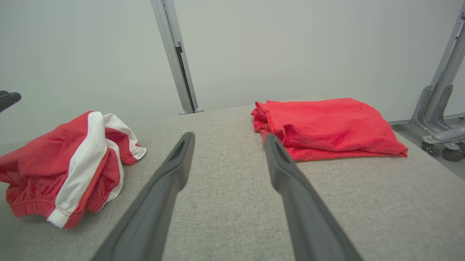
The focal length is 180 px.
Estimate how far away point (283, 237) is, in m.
0.168
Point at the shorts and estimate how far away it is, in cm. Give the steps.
Location: (54, 160)
Opposite edges: (53, 130), (96, 212)
Apparent size = sqrt((96 - 53)**2 + (212 - 130)**2) = 93 px
Physical size ~ 11.3 cm
Distance = focal length * physical size / apparent size = 180 * 11.3 / 93 = 21.9 cm
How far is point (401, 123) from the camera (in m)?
0.797
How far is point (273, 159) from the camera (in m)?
0.090
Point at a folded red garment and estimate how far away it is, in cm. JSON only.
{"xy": [327, 123], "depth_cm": 27.1}
